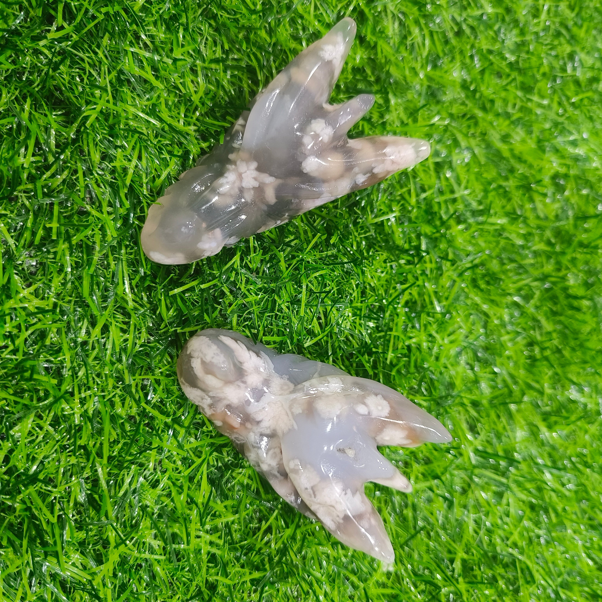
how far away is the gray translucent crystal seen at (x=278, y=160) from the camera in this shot 20.0 centimetres.
